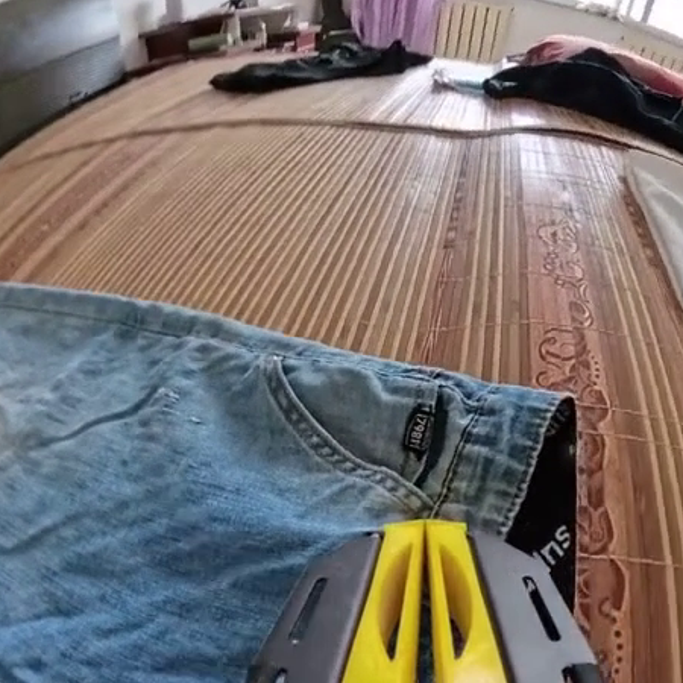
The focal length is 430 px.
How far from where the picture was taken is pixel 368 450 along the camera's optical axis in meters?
0.292

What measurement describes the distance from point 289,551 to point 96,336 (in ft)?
1.144

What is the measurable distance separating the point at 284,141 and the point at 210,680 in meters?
0.889

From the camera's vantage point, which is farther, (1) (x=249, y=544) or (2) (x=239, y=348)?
(2) (x=239, y=348)

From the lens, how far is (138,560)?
26.0cm

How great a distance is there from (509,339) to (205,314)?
29.6cm

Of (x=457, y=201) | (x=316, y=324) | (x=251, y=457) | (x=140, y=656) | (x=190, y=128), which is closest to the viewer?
(x=140, y=656)

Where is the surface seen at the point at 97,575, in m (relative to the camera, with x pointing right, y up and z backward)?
(-0.184, -0.149, -0.256)

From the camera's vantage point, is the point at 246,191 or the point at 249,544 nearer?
the point at 249,544

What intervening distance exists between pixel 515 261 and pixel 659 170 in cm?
43.7

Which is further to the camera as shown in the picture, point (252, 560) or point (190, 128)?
point (190, 128)

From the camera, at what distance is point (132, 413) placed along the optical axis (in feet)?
1.206

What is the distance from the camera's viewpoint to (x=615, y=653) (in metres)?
0.174

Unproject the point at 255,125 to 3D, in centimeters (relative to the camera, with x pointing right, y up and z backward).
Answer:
(-20.8, 50.2, -96.8)

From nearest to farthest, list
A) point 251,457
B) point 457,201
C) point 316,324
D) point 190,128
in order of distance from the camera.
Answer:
point 251,457 < point 316,324 < point 457,201 < point 190,128

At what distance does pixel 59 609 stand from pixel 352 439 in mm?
250

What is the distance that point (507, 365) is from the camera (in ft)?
1.198

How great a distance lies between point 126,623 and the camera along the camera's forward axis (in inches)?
8.89

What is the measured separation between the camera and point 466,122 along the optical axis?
3.019 feet

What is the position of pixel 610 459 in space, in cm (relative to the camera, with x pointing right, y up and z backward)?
(20.7, -8.1, -28.0)

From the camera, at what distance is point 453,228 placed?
1.813 ft

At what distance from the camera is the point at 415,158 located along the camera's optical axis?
75.3cm

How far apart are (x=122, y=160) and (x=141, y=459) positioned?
86.1 cm
